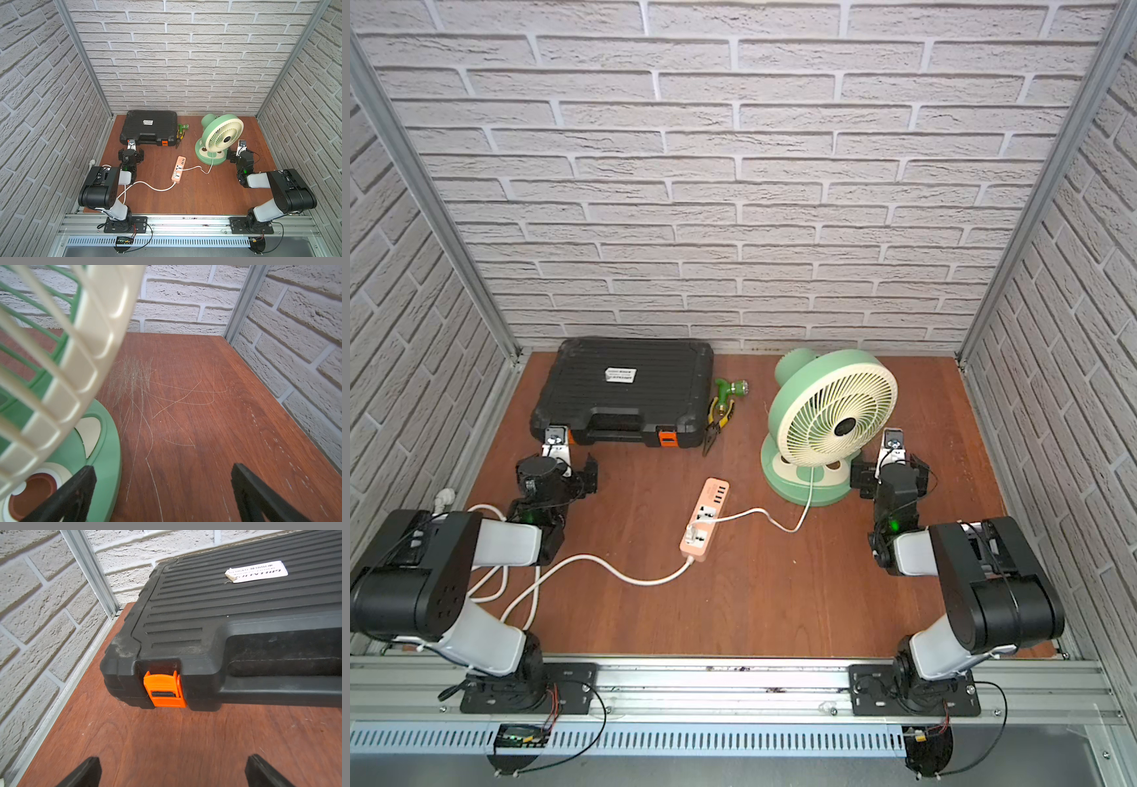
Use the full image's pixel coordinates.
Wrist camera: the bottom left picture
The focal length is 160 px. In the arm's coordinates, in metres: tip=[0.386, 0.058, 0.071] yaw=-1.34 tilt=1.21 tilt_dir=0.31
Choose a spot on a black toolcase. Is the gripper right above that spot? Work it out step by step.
Black toolcase: pixel (244, 625)
Where the gripper would land: (189, 779)
Offset right in the picture ≈ 0.067 m
Offset up in the picture ≈ 0.097 m
Picture right, in the arm's axes = (cos(yaw), sin(yaw)) = (cos(-1.34), sin(-1.34)) = (0.229, -0.973)
Picture up, in the arm's axes = (-sin(yaw), cos(yaw)) = (0.973, 0.229)
Move = offset right * picture right + offset up * picture up = 0.067 * (0.229, -0.973) + 0.097 * (0.973, 0.229) = (0.110, -0.043) m
New position = tip + move = (0.386, 0.058) + (0.110, -0.043) = (0.496, 0.015) m
Distance to move = sqrt(0.110^2 + (-0.043)^2) = 0.118 m
Lined up (within 0.02 m)? 0.118 >= 0.02, so no
